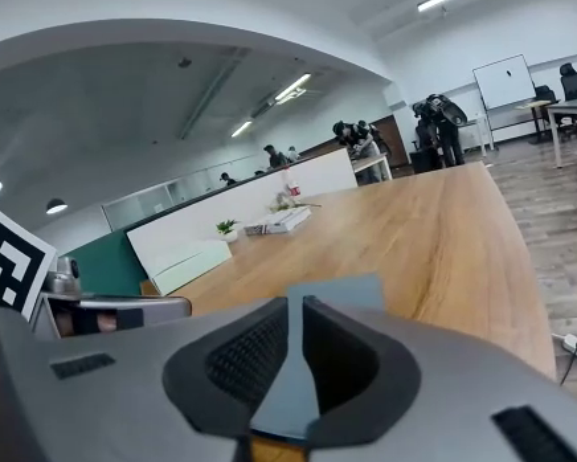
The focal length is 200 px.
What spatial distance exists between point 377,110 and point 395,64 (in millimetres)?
1155

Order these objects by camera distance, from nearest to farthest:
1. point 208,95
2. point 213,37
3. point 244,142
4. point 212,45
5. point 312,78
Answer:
point 213,37
point 212,45
point 208,95
point 312,78
point 244,142

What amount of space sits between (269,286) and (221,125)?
6.076 meters

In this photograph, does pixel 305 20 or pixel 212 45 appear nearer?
pixel 305 20

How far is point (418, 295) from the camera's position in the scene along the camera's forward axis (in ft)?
0.720

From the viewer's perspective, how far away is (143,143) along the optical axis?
14.229 feet

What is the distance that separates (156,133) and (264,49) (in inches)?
176.55

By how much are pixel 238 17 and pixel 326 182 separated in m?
1.550

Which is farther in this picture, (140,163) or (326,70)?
(140,163)

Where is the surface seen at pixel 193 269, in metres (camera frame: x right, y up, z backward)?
(-0.272, -0.116, -0.556)

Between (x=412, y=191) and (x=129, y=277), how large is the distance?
3.749ft

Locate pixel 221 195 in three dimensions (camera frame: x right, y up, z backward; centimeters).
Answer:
(-33.1, 17.1, -95.1)

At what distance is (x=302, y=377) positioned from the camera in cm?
17.7

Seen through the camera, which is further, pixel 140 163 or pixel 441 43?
pixel 140 163

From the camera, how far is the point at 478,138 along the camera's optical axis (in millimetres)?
2844

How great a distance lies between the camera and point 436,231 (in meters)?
0.325

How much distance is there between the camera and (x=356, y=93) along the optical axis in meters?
4.046

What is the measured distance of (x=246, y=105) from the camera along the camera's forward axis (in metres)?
4.933

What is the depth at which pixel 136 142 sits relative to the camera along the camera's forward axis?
4.226m

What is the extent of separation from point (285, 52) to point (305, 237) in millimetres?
2111

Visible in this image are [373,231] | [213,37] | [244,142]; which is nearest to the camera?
[373,231]

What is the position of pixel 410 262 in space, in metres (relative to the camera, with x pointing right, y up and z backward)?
(0.188, -0.054, -0.283)

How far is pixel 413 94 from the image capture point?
3.305 metres
